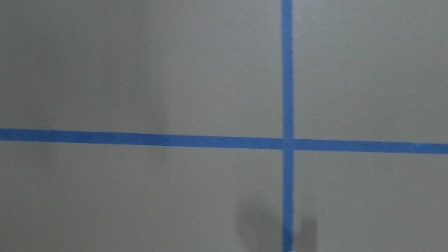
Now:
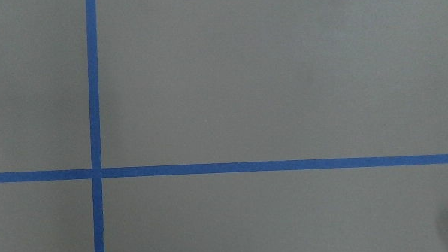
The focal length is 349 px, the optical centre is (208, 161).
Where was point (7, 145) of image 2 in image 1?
out of view
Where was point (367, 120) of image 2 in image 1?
[157, 90]
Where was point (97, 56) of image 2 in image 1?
out of view
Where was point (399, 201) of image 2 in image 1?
[190, 191]
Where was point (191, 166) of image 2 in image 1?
out of view
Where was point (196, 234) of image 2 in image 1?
out of view
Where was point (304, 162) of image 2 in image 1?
[73, 134]
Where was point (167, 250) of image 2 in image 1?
out of view
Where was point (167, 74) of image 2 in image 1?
out of view
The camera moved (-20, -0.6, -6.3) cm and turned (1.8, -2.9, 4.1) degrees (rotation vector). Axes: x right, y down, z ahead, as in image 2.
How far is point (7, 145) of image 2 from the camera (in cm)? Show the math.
Same point in image 1: out of view, so can't triangulate
Depth by eye ≈ 35.0 cm
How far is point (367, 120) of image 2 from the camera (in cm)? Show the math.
Same point in image 1: (157, 90)
Lens distortion: small
Without the rotation = (157, 90) rotated by (-1.8, 2.9, -4.1) degrees = (171, 105)
Disparity in x = 171 - 367 = -196 px
Pixels from centre = 171 - 208 = -37 px
Depth = (focal length × move right - pixels from centre × move ahead) / disparity = (349 × (-20) - (-37) × (-6.3)) / (-196) = (-6980 - 233.1) / (-196) = -7213.1 / (-196) = 36.8 cm
